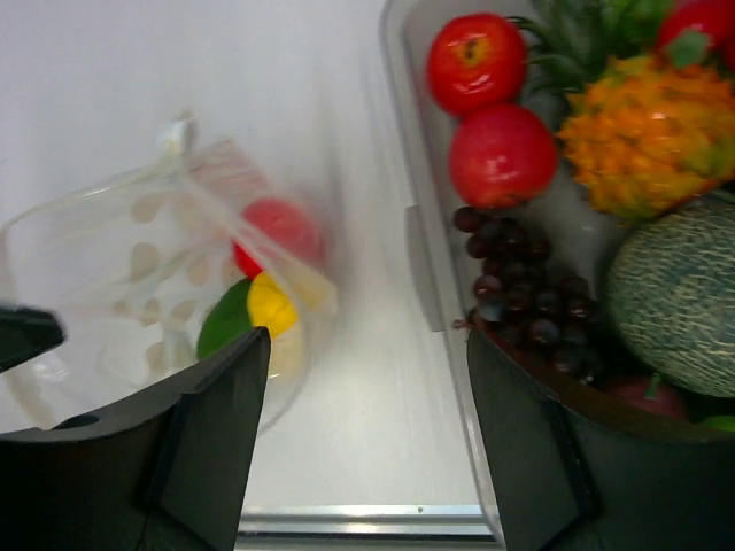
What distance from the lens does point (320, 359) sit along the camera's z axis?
0.433 meters

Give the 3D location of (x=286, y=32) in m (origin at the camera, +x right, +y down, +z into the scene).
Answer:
(-0.086, -0.248, 0.446)

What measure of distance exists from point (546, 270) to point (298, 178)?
0.246m

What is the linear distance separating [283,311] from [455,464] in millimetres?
210

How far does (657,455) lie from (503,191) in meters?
0.289

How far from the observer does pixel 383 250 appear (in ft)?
1.365

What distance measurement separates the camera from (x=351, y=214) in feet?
1.393

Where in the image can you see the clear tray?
[420,264]

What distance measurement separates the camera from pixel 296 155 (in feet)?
1.448

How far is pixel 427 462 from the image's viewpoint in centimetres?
40.4

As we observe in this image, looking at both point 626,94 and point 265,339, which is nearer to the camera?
point 265,339

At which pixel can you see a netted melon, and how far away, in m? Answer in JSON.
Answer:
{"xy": [678, 292], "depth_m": 0.250}

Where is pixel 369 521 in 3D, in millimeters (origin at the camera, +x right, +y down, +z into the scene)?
(-3, 227, 420)

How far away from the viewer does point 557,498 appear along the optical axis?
7.9 centimetres

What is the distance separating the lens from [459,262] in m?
0.394

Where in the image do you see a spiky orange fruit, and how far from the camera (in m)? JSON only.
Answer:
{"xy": [644, 139], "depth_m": 0.267}

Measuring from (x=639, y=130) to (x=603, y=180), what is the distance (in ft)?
0.126

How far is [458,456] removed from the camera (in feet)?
1.301

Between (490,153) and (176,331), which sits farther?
(176,331)

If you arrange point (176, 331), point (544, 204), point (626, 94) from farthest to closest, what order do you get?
1. point (176, 331)
2. point (544, 204)
3. point (626, 94)
